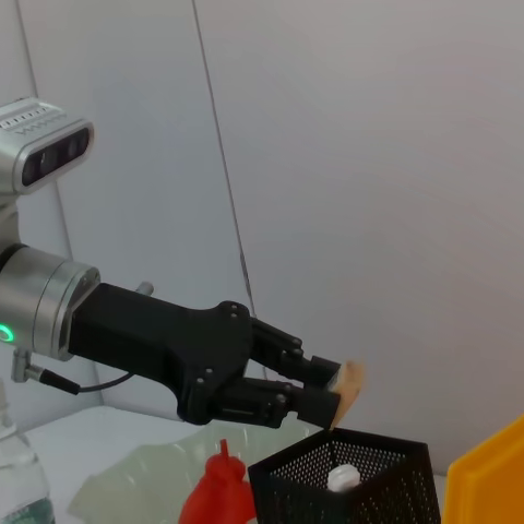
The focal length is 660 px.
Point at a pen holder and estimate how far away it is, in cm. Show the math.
Pixel: (299, 497)
Opposite edges: (249, 476), (432, 476)
Span in the image = 432 - 249 = 183 px
Real span: about 10.1 cm
Distance = focal length * real span / span in the image = 660 * 10.1 / 183 = 36.4 cm
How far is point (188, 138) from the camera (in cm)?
73.6
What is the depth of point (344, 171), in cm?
58.1
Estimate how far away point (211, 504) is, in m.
0.47
